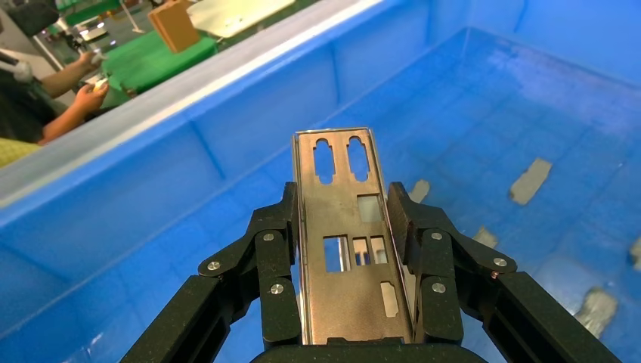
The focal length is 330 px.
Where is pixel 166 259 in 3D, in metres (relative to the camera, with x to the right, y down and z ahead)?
(-0.107, 0.051, 0.227)

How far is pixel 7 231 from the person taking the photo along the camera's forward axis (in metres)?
0.176

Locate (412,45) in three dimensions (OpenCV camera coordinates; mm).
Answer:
(87, -134, 313)

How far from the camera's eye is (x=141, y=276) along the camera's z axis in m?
0.221

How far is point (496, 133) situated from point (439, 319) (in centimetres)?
22.2

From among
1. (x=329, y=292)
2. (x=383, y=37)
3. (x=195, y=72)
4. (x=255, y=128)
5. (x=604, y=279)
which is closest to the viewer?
(x=329, y=292)

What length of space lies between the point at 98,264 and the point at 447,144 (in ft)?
0.882

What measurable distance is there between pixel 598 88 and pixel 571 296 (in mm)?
193

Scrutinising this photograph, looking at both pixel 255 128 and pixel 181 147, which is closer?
pixel 181 147

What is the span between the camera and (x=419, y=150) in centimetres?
26.0

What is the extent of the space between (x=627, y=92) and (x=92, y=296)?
0.434m

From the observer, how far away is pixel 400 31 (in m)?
0.290

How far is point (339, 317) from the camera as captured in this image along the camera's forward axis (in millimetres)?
136

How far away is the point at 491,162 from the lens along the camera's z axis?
0.801 feet

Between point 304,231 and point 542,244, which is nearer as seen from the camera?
point 304,231

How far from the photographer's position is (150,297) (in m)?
0.212

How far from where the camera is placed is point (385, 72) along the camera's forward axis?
30.9 centimetres

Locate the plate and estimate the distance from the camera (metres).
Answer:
(345,226), 0.159 metres
